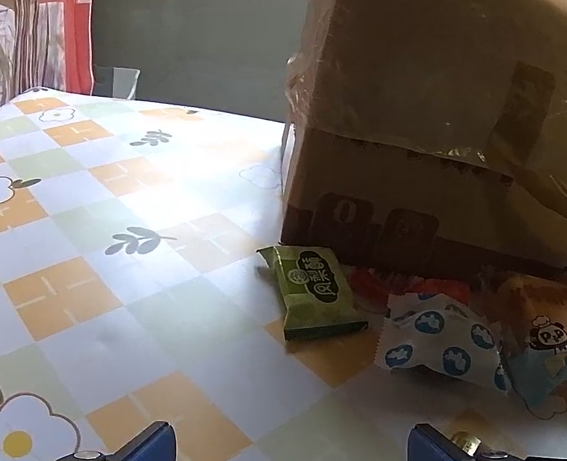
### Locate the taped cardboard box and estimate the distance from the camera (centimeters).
[481, 126], 26 centimeters

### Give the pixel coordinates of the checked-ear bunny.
I can't find the checked-ear bunny in this picture.

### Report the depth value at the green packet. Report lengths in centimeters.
27 centimeters, roughly.

